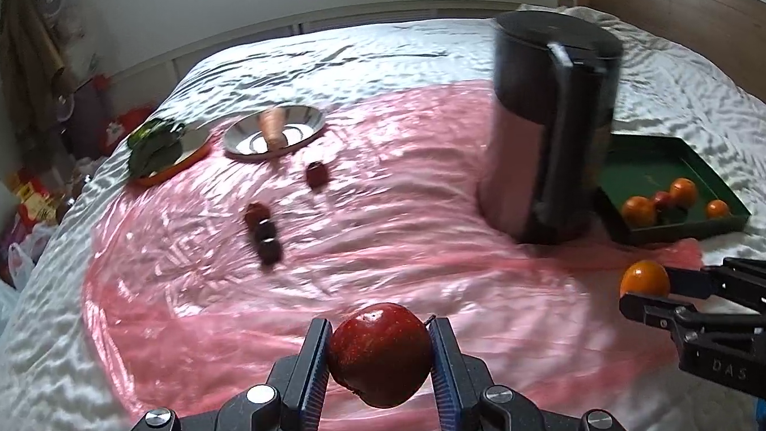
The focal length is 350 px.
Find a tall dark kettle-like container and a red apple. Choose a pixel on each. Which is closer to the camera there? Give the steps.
Tall dark kettle-like container: pixel (556, 64), depth: about 20.7 cm
Red apple: pixel (379, 351), depth: about 9.8 cm
Comparison: 9.8 < 20.7
Closer: red apple
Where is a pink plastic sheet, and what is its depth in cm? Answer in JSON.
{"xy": [187, 322], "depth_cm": 29.1}
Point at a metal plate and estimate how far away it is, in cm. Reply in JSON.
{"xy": [304, 123], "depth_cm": 62.5}
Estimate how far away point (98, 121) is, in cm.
154.6
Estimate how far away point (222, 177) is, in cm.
47.3
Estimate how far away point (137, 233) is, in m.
0.390
